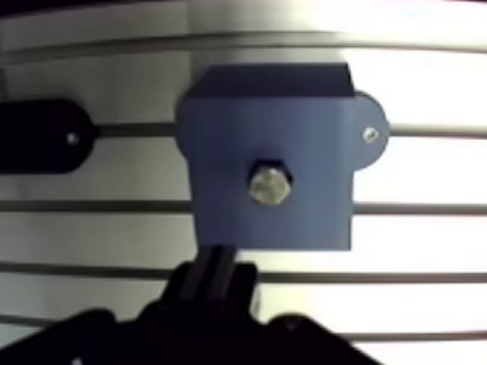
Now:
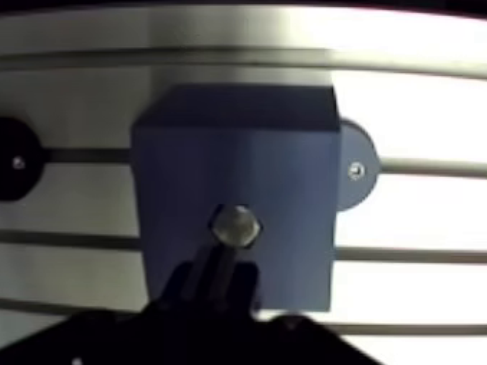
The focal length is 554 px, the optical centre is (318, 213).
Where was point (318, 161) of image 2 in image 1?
[337, 128]
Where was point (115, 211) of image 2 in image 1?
[159, 179]
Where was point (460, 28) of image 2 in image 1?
[454, 9]
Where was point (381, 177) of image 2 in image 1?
[391, 139]
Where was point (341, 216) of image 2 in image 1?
[357, 174]
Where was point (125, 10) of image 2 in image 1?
[166, 3]
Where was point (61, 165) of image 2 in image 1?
[110, 140]
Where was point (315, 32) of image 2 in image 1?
[330, 17]
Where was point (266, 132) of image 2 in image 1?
[294, 99]
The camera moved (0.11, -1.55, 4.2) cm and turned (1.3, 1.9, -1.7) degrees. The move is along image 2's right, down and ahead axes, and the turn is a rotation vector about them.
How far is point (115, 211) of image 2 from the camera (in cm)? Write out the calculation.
Same point in image 1: (159, 179)
Lens distortion: too large to triangulate
Estimated depth ≈ 27.6 cm
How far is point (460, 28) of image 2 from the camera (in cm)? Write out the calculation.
Same point in image 1: (454, 9)
Lens distortion: too large to triangulate
Estimated depth ≈ 23.5 cm
